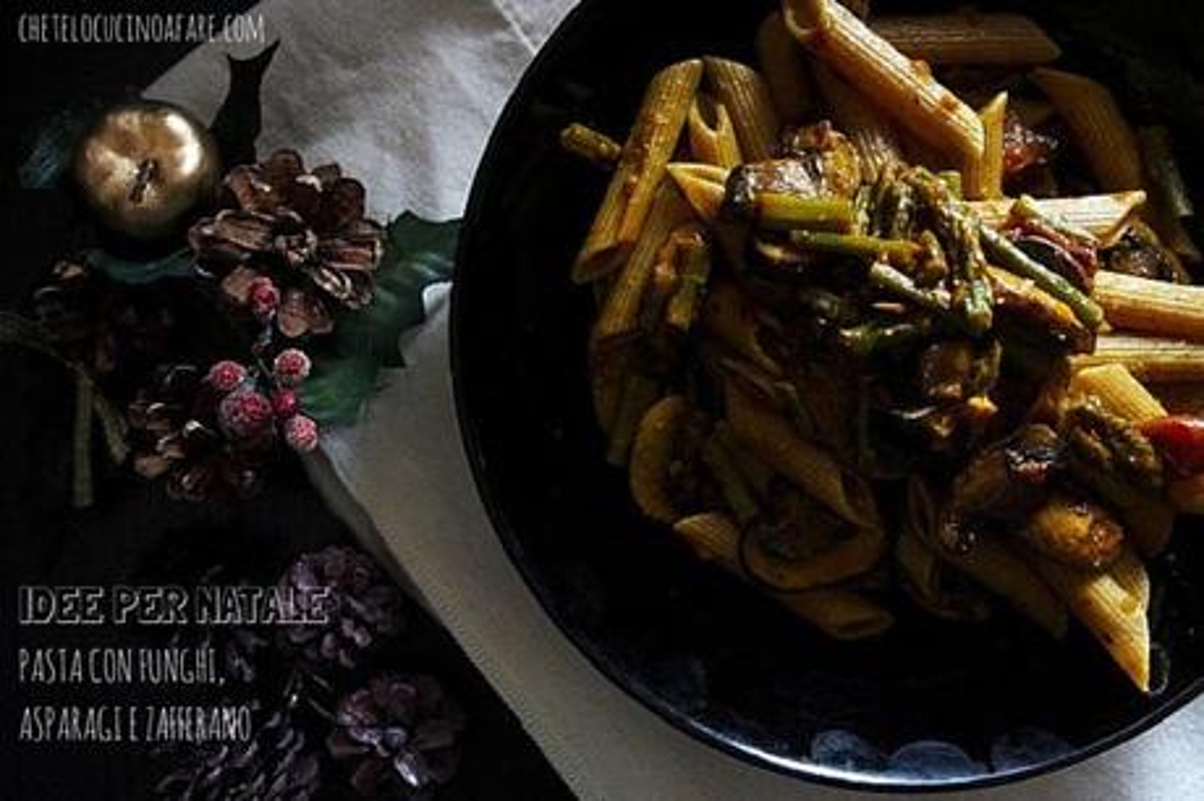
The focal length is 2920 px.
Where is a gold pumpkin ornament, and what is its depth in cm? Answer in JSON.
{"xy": [147, 168], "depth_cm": 66.8}
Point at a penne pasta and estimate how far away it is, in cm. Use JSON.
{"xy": [802, 603], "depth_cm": 66.3}
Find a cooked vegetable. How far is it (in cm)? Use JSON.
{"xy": [1074, 532], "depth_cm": 63.2}
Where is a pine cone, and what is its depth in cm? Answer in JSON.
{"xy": [291, 242], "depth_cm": 67.1}
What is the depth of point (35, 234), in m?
0.72
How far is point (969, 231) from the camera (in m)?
0.62
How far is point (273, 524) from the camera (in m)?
0.71
